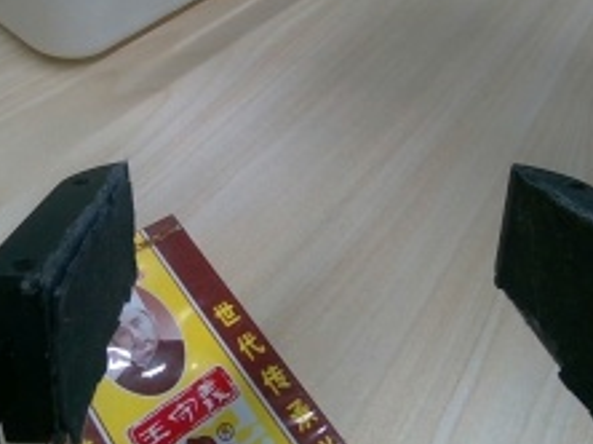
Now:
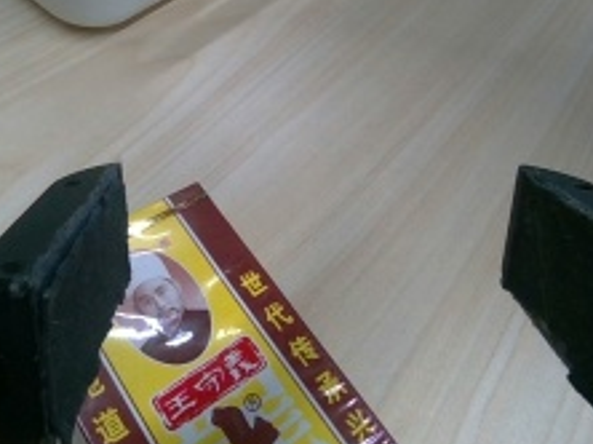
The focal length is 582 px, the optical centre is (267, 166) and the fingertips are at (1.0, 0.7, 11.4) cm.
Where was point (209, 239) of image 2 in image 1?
[184, 271]
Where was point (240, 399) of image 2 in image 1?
[214, 429]
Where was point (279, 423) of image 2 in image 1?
out of view
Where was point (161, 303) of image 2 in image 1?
[136, 335]
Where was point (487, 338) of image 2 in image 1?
[454, 363]
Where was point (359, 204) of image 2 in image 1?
[330, 234]
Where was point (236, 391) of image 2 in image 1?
[209, 421]
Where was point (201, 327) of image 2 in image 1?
[175, 358]
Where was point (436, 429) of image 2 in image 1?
out of view
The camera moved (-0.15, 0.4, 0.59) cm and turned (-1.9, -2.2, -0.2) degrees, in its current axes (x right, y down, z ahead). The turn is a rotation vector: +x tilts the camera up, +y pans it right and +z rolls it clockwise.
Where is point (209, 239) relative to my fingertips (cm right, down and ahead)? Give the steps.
Same point in image 1: (184, 271)
Lens distortion: small
Without the rotation = (184, 271) rotated by (1.9, 2.2, 0.2) degrees = (207, 250)
Shift in y = 250 − 239 = 11 px
Pixels from centre = 250 − 166 = 84 px
Depth = (focal length × move down − pixels from centre × move ahead) ÷ shift = (582 × 0.4 − 84 × 0.59) ÷ 11 = (232.8 − 49.56) ÷ 11 = 183.24 ÷ 11 = 16.7 cm
Right of the camera = (x − centre x) × depth ÷ focal length = (209 − 267) × 16.7 ÷ 582 = -1.7 cm
Down from the camera = (y − centre y) × depth ÷ focal length = (239 − 166) × 16.7 ÷ 582 = 2.1 cm
From the fingertips = (right, down, depth) − fingertips = (-1.7, 2.1, 16.7) − (1.0, 0.7, 11.4) = (-2.7, 1.4, 5.3) cm
Would closing now pinch that exact spot? no
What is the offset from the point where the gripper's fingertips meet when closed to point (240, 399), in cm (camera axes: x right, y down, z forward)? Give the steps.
Same point in image 1: (214, 429)
Lens distortion: small
Without the rotation = (214, 429) rotated by (1.9, 2.2, 0.2) degrees = (236, 405)
Shift in y = 405 − 399 = 6 px, too small to triangulate
Estimated depth ≈ 13.7 cm
Right of the camera = (x − centre x) × depth ÷ focal length = (240 − 267) × 13.7 ÷ 582 = -0.6 cm
Down from the camera = (y − centre y) × depth ÷ focal length = (399 − 166) × 13.7 ÷ 582 = 5.5 cm
From the fingertips = (right, down, depth) − fingertips = (-0.6, 5.5, 13.7) − (1.0, 0.7, 11.4) = (-1.6, 4.8, 2.3) cm
Would closing now pinch that exact spot? no
